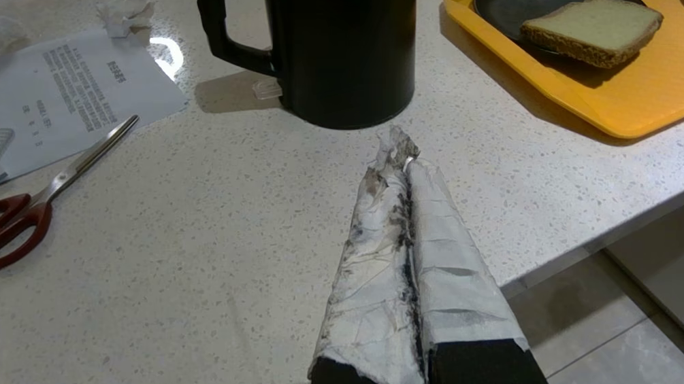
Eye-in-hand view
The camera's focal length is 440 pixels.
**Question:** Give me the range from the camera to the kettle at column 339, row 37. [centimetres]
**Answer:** 35.8 cm

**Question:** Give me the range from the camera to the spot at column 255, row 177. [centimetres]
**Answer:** 39.5 cm

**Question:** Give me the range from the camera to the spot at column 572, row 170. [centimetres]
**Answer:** 37.9 cm

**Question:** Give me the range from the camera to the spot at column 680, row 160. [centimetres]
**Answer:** 37.8 cm

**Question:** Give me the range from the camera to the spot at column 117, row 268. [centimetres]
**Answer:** 34.3 cm

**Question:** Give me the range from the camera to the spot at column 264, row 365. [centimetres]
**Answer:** 28.7 cm

